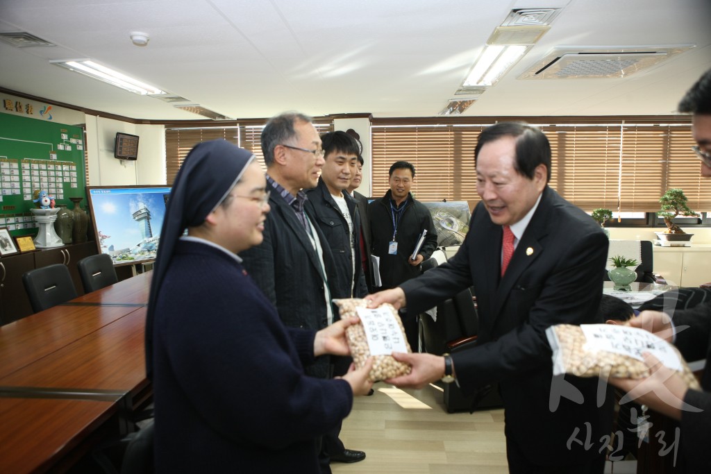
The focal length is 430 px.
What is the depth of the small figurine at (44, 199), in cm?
485.5
